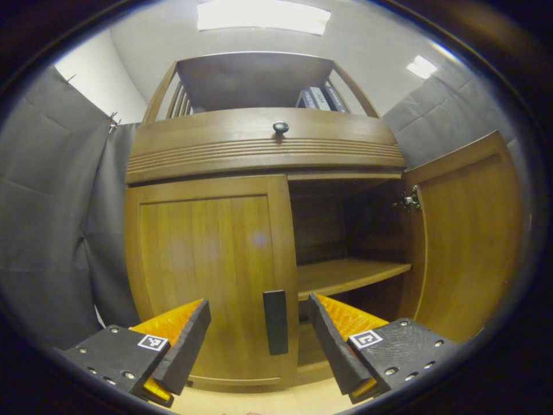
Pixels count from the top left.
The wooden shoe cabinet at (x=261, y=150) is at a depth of 11.9 in.
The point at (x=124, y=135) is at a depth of 32.7 in.
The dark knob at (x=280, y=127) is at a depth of 12.1 in.
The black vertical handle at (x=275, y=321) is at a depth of 9.7 in.
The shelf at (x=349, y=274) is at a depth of 15.4 in.
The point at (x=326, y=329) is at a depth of 3.6 in.
